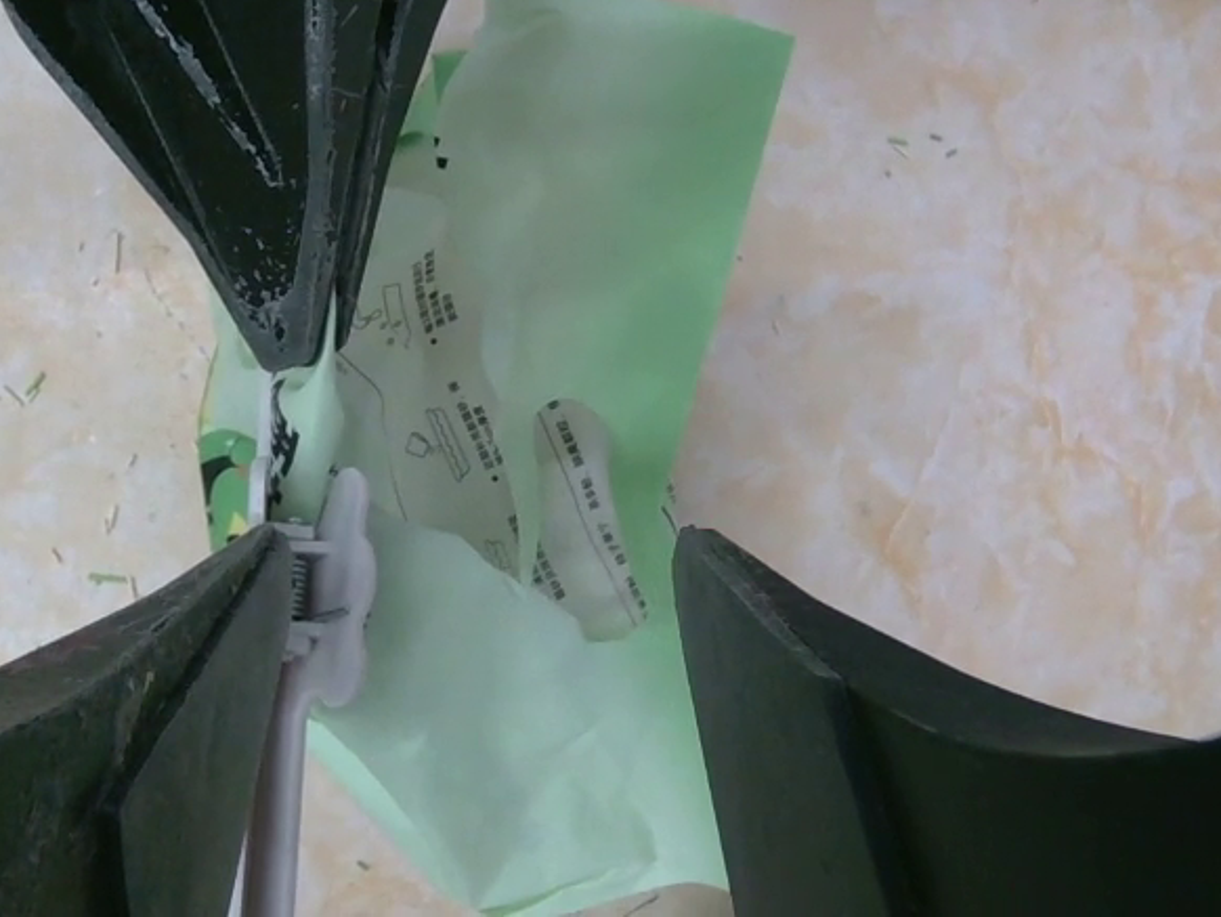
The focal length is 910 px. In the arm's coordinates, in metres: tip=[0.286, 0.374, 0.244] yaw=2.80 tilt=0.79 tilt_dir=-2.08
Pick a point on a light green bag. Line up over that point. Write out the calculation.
Light green bag: pixel (435, 393)
Spot straight below the gripper: (432, 461)
Offset right in the picture ≈ 0.001 m
Offset up in the picture ≈ 0.019 m
Picture right, in the arm's axes = (cos(yaw), sin(yaw)) = (cos(2.80), sin(2.80)) = (-0.942, 0.335)
Picture up, in the arm's axes = (-sin(yaw), cos(yaw)) = (-0.335, -0.942)
Move = offset right × picture right + offset up × picture up = 0.001 × (-0.942, 0.335) + 0.019 × (-0.335, -0.942) = (-0.007, -0.018) m
Target = tip + move = (0.286, 0.374) + (-0.007, -0.018) = (0.279, 0.356) m
Length of the move = √((-0.007)² + (-0.018)²) = 0.019 m
Already lined up (within 0.02 m)? 0.019 < 0.02, so yes
